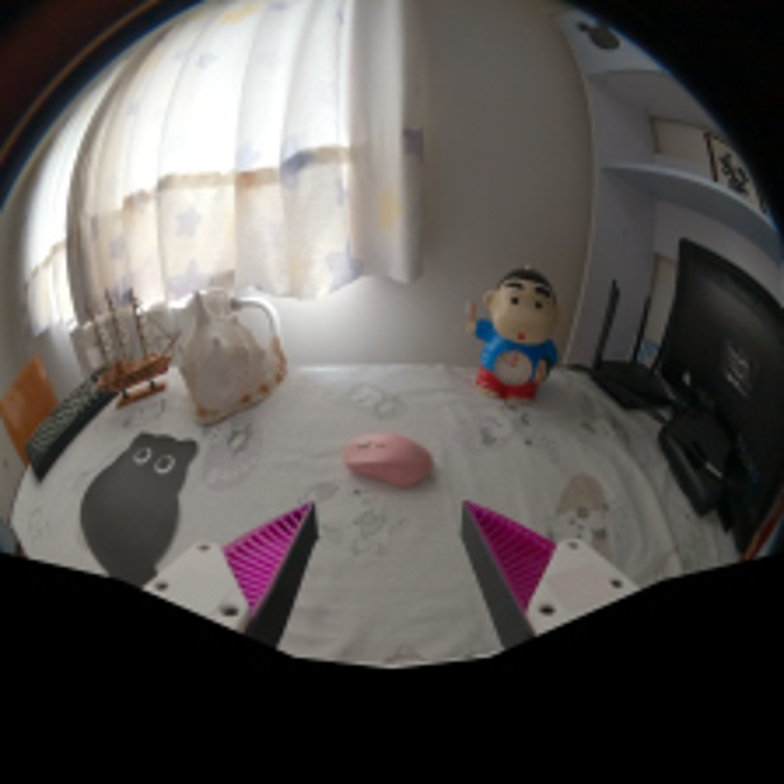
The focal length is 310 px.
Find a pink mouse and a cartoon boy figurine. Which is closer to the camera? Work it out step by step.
Pink mouse: pixel (390, 460), depth ≈ 35.9 cm
Cartoon boy figurine: pixel (519, 341), depth ≈ 44.0 cm
Compare the depths: 35.9 < 44.0
Closer: pink mouse
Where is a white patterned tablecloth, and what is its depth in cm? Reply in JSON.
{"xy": [386, 561], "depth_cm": 27.7}
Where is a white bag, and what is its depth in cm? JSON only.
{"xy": [229, 351], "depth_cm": 42.0}
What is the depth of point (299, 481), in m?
0.359
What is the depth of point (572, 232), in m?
0.639
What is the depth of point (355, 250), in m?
0.661
